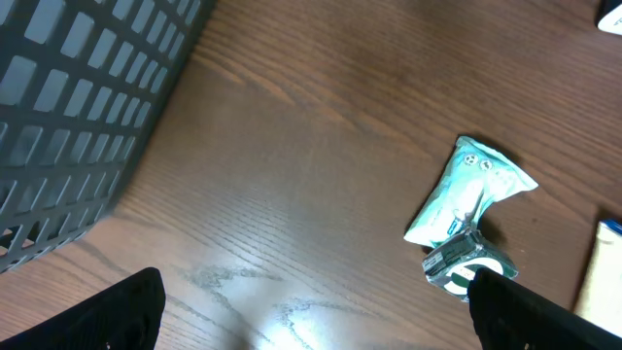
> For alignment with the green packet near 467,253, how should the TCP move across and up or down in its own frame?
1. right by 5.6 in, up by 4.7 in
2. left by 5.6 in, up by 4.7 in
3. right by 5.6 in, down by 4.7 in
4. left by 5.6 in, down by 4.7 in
3
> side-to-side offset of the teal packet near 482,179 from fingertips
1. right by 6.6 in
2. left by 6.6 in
1
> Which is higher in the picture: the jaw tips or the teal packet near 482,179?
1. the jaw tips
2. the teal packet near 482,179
2
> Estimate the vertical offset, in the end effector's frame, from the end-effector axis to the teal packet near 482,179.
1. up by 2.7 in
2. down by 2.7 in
2
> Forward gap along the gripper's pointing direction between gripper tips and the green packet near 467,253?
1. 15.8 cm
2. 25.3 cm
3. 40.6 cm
1
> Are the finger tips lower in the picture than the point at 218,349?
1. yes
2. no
2
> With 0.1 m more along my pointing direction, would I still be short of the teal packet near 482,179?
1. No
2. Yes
2
